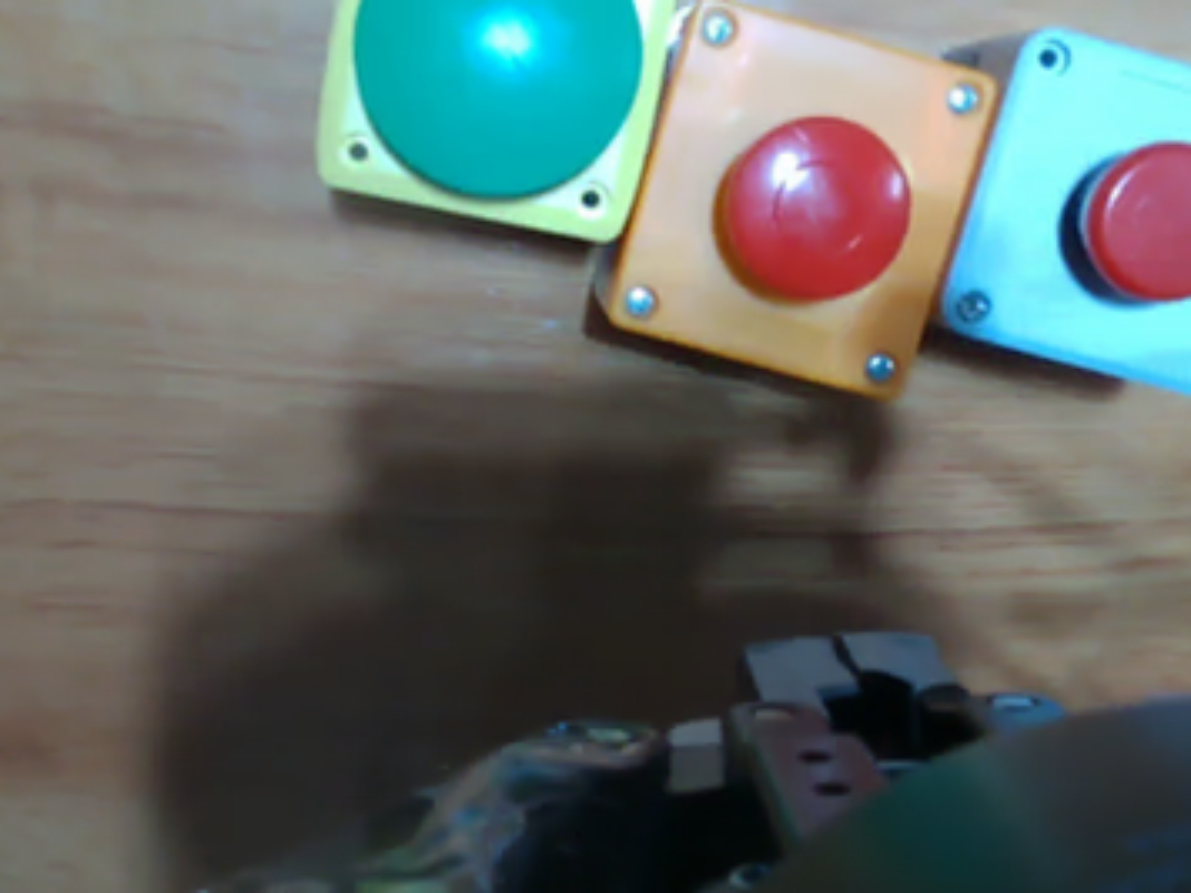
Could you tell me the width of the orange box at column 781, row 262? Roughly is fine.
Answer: Just about 7 centimetres.
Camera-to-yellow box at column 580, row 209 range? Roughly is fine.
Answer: About 34 centimetres.
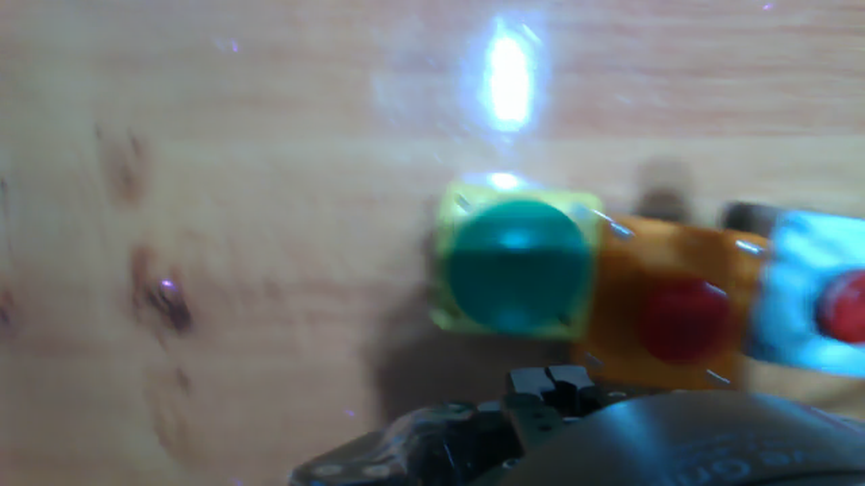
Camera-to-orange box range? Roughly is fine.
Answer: About 28 centimetres.
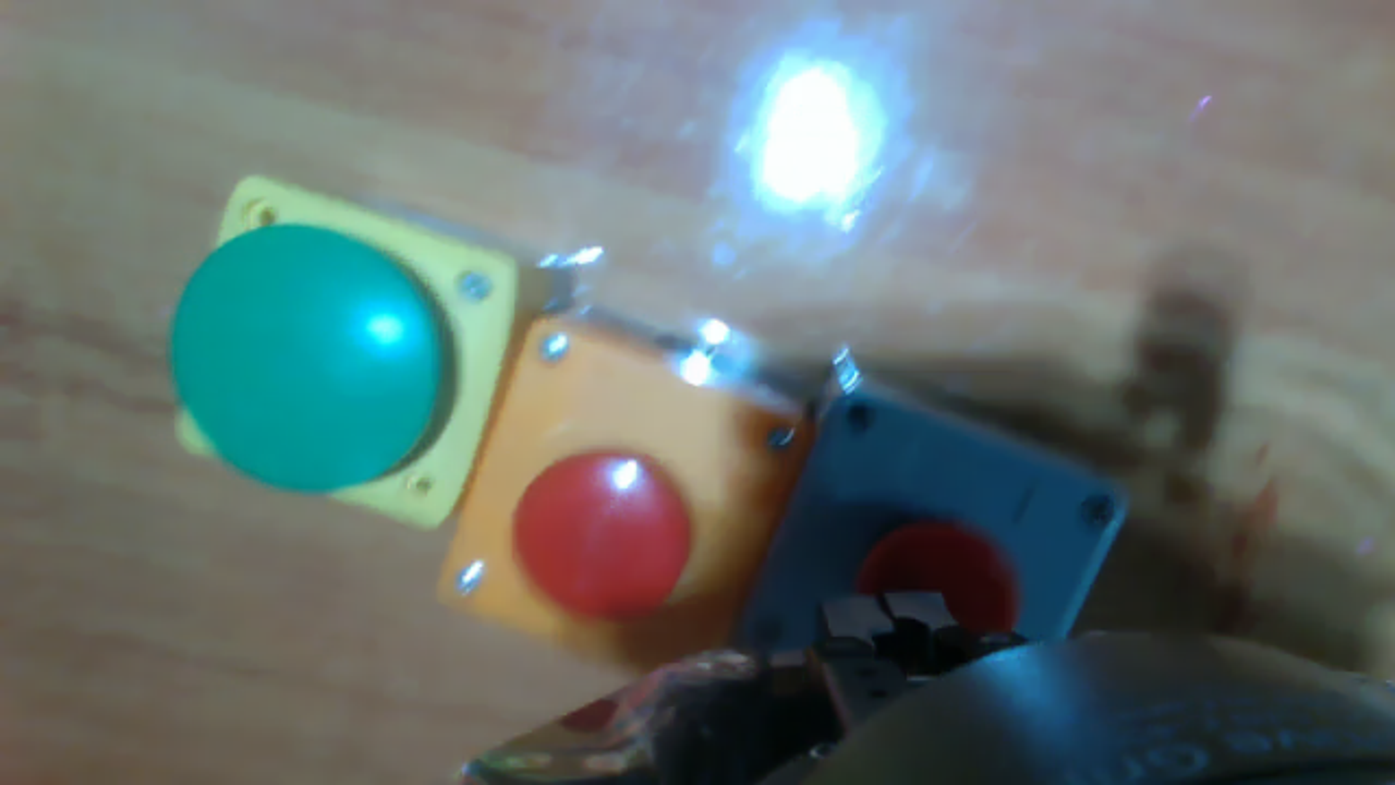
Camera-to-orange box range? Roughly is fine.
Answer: About 24 centimetres.
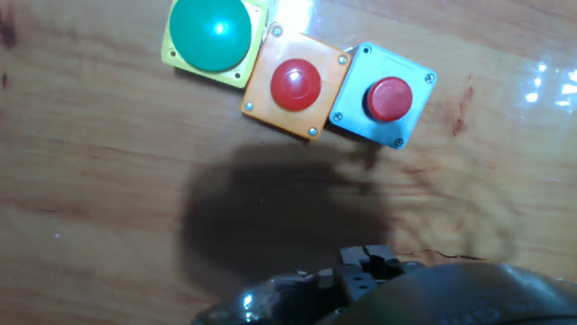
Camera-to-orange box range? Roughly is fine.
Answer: About 33 centimetres.
